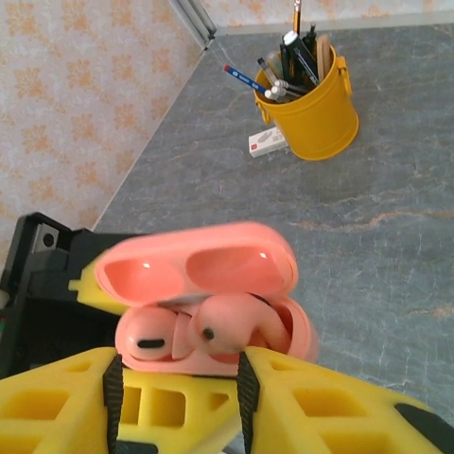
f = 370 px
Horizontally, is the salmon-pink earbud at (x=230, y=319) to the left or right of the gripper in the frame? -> right
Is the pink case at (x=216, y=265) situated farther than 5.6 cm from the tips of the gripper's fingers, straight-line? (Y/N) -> N
